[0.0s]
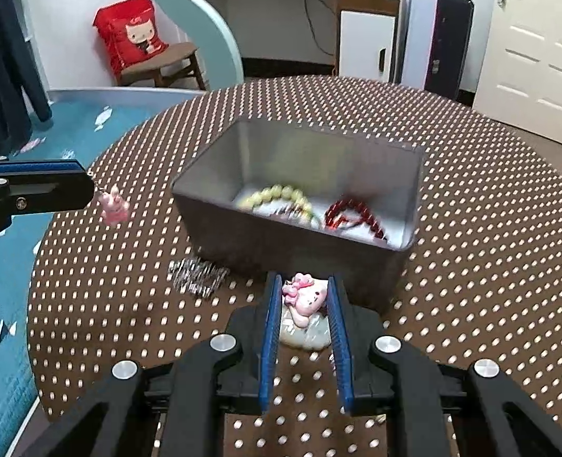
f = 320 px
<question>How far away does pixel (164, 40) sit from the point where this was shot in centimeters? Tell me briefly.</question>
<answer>About 173.2 centimeters from the camera.</answer>
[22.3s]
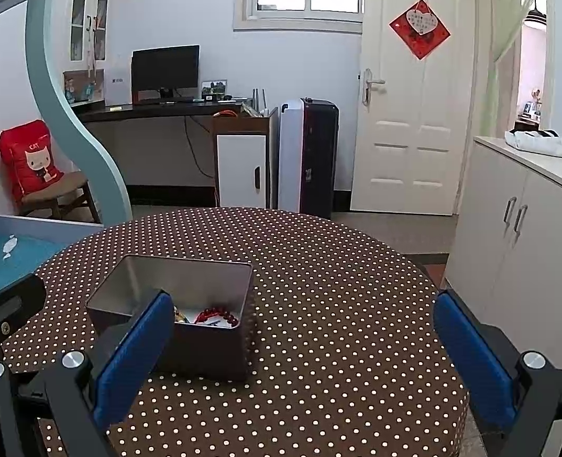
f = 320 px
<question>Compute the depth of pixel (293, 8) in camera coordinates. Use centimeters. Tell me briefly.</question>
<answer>Maybe 194.4 centimeters.</answer>
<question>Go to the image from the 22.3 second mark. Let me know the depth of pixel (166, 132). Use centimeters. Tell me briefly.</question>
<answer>226.3 centimeters from the camera.</answer>
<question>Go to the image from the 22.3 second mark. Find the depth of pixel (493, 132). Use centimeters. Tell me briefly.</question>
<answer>194.7 centimeters, roughly.</answer>
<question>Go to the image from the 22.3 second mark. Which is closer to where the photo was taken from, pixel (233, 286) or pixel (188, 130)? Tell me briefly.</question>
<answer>Should be pixel (233, 286).</answer>
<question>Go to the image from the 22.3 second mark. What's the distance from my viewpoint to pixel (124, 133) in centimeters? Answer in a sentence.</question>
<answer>The camera is 227.4 centimeters from pixel (124, 133).</answer>
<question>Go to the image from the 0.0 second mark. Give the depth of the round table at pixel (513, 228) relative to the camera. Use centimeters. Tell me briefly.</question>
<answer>23.4 centimeters, roughly.</answer>
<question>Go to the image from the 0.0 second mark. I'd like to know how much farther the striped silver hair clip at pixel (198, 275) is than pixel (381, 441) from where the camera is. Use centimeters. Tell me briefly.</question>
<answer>8.3 centimeters more distance.</answer>
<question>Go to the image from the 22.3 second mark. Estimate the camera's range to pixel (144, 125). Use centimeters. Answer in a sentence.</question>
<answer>That's 224.2 centimeters.</answer>
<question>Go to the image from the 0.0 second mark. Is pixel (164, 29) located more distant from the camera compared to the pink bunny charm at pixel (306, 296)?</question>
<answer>yes</answer>
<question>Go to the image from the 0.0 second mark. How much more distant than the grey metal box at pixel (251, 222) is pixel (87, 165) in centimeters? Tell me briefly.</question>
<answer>65.5 centimeters, approximately.</answer>
